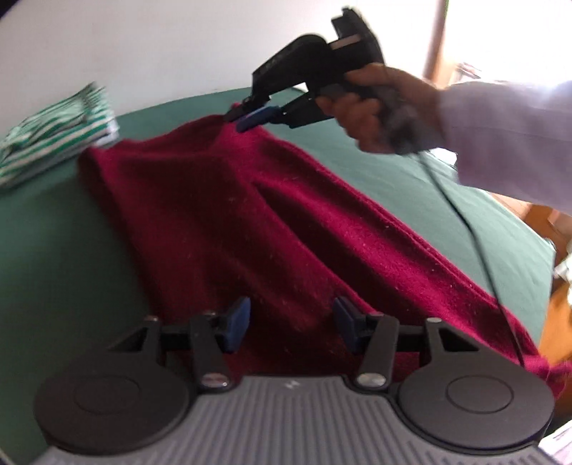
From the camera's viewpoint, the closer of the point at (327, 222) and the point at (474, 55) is the point at (327, 222).
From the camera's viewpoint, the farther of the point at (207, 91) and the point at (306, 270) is the point at (207, 91).
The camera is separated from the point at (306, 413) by 0.050 metres.
